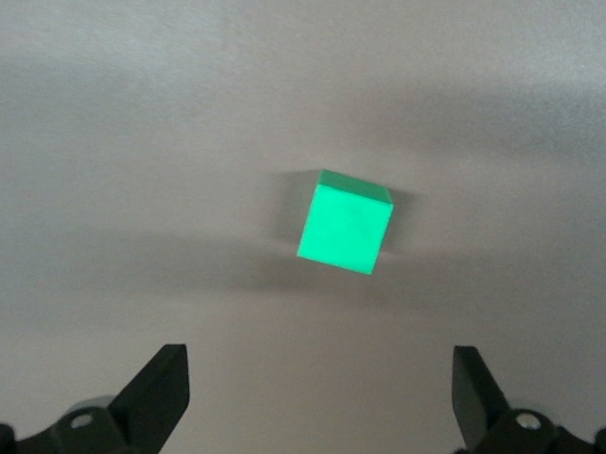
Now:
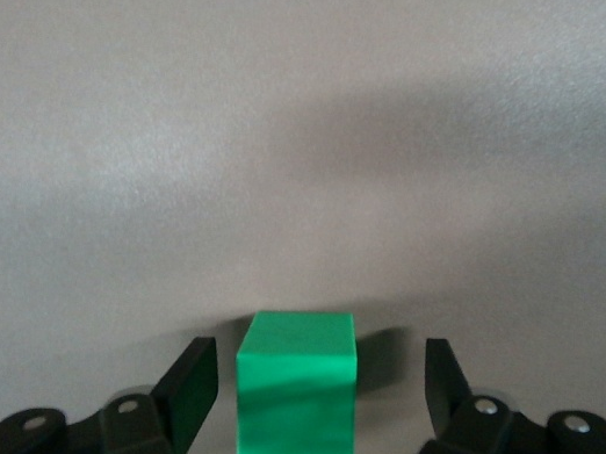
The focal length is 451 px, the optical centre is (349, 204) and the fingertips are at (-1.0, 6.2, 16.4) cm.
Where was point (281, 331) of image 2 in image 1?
[342, 183]
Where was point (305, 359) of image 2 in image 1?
[358, 197]
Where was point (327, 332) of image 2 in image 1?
[372, 189]
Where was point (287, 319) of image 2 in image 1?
[344, 178]
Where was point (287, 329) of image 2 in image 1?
[345, 181]
